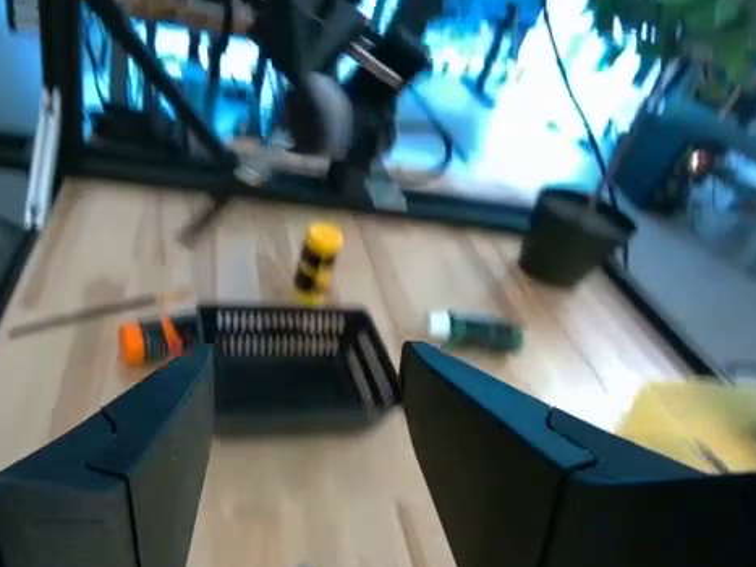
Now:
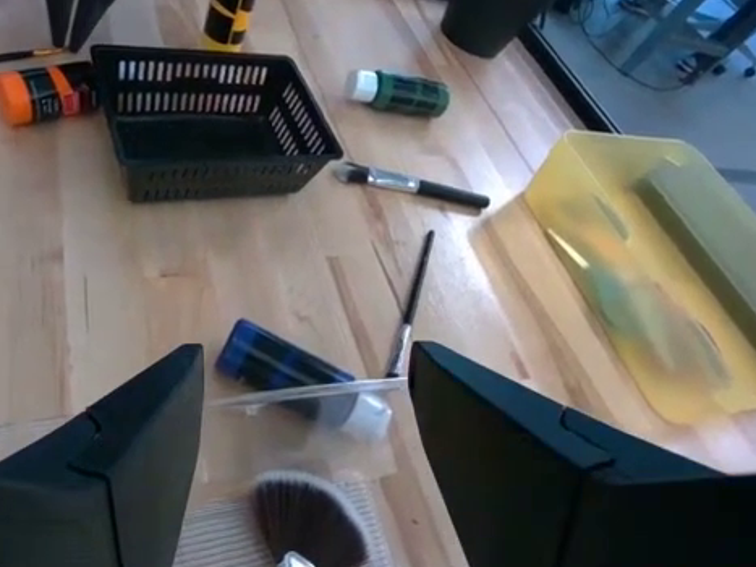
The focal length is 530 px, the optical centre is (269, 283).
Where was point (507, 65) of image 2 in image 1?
[589, 297]
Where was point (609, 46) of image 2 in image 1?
[725, 250]
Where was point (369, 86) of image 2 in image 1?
[443, 329]
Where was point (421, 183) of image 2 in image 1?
hidden
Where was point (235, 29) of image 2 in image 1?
[317, 286]
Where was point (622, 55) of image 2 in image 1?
[742, 261]
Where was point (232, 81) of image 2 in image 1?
[314, 331]
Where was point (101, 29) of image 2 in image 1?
[209, 278]
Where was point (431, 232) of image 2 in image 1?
hidden
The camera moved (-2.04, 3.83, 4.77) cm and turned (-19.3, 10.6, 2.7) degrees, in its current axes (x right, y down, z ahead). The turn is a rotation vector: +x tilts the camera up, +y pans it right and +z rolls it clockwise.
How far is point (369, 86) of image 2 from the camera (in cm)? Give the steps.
In image 1: (443, 329)
Lens distortion: small
With the camera's turn undone = (443, 329) rotated by (19.3, -10.6, -2.7) degrees = (340, 143)
Disparity in y = 143 - 86 = 57 px
Pixels from centre = 143 - 283 = -140 px
Depth = (focal length * move down - pixels from centre * move ahead) / disparity = (530 * 3.83 - (-140) * 4.77) / 57 = (2029.9 - (-667.8)) / 57 = 2697.7 / 57 = 47.3 cm
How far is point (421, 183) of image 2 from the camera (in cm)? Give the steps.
In image 1: hidden, so can't triangulate
Estimated depth: about 45.0 cm
